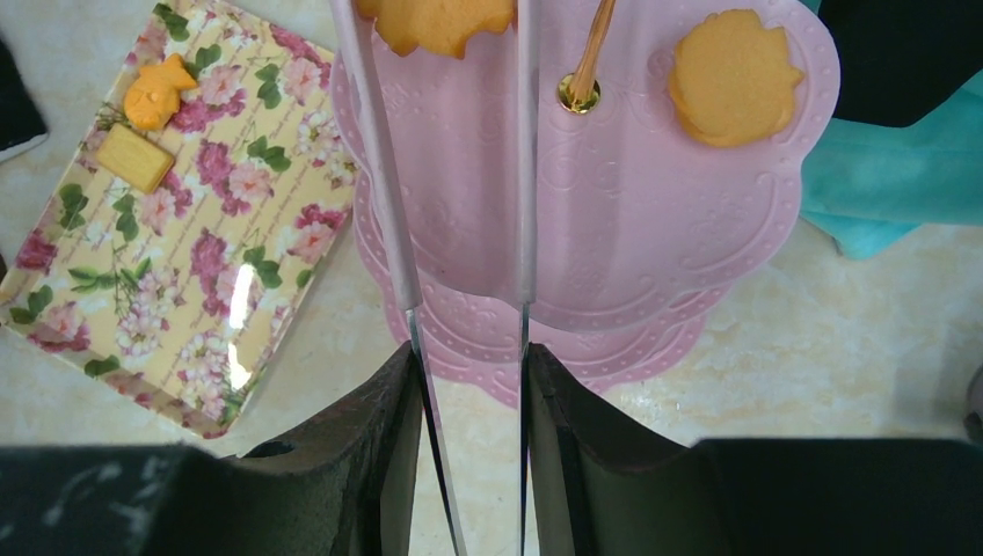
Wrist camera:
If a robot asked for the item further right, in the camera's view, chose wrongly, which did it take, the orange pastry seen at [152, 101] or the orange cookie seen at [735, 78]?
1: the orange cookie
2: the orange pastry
2
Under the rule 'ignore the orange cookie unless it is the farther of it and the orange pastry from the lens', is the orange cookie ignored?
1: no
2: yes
2
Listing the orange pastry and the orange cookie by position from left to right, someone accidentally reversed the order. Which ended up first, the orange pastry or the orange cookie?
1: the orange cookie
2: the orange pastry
1
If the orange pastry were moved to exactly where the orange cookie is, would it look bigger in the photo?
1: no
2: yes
2
